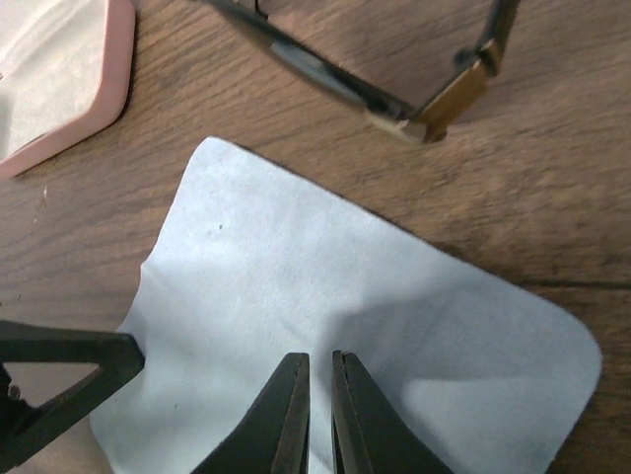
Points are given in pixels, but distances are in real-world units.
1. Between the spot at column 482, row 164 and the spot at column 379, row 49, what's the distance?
About 4.6 cm.
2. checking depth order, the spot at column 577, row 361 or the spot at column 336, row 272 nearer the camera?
The spot at column 577, row 361.
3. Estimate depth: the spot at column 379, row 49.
About 10.8 cm.
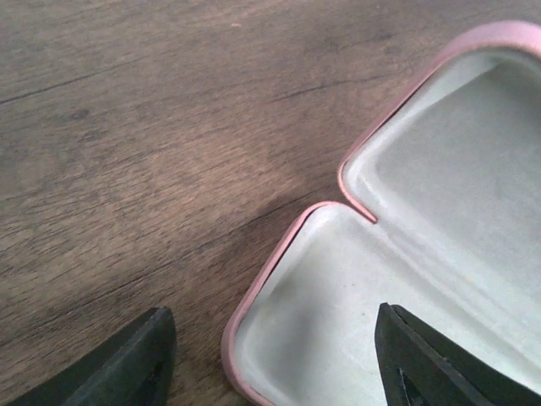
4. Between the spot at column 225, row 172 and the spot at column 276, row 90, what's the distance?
About 5.0 cm.
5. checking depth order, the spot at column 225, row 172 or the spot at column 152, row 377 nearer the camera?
The spot at column 152, row 377.
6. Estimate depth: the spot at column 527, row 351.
About 12.1 cm.
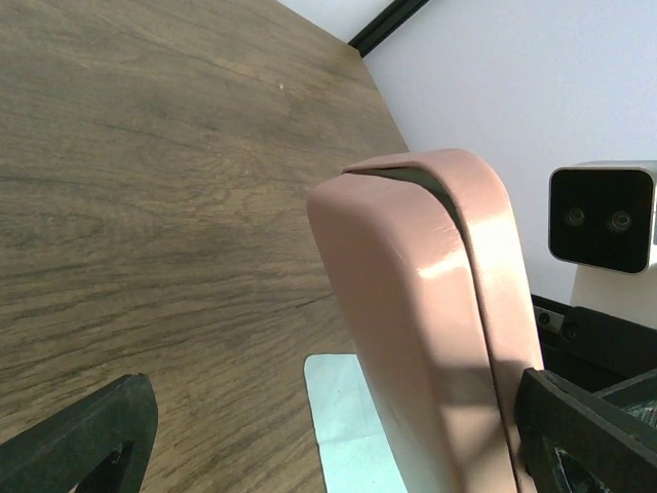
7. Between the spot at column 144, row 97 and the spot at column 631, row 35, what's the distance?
About 63.1 cm.
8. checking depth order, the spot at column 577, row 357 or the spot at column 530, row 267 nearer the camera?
The spot at column 577, row 357.
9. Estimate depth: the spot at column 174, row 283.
About 23.2 cm.
